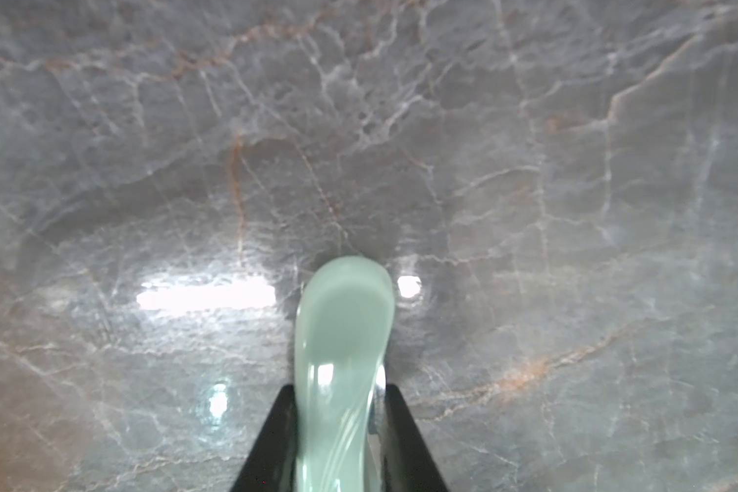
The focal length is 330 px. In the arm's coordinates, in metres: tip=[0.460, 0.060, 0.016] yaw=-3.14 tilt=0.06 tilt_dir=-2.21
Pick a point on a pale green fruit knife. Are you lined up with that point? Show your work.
Pale green fruit knife: at (341, 337)
Where the gripper would land: (336, 405)
Offset right in the picture ≈ 0.001 m
Offset up in the picture ≈ 0.026 m
Picture right, in the arm's axes = (cos(yaw), sin(yaw)) = (cos(-3.14), sin(-3.14)) = (-1.000, -0.002)
Picture up, in the arm's axes = (-sin(yaw), cos(yaw)) = (0.002, -1.000)
Move = offset right × picture right + offset up × picture up = 0.001 × (-1.000, -0.002) + 0.026 × (0.002, -1.000) = (-0.001, -0.026) m
New position = tip + move = (0.460, 0.060) + (-0.001, -0.026) = (0.459, 0.034) m
Distance to move = √((-0.001)² + (-0.026)²) = 0.026 m
Lined up (within 0.02 m)? 0.026 ≥ 0.02, so no
